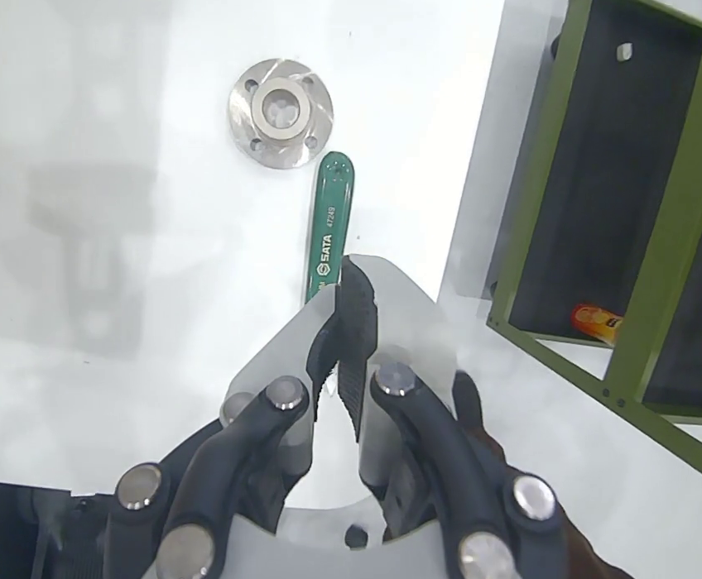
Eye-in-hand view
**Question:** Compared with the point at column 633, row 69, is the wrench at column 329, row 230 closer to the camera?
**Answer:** yes

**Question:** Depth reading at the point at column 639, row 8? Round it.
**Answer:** Depth: 70cm.

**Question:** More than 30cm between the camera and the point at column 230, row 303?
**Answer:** no

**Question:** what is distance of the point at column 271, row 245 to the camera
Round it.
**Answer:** Close to 24cm.

